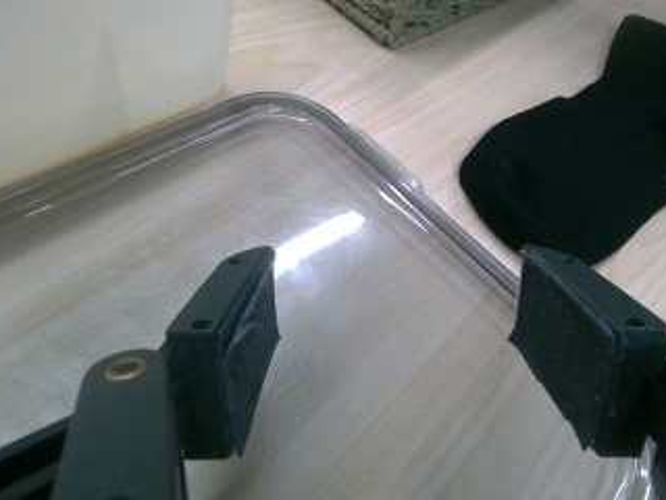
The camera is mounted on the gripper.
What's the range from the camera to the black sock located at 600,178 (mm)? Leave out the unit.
214
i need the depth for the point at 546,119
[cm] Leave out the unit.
23.0
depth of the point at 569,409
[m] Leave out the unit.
0.080
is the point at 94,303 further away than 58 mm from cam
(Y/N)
Y
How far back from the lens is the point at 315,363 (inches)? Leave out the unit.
5.5
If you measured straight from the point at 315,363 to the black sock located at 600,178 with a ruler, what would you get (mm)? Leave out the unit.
171
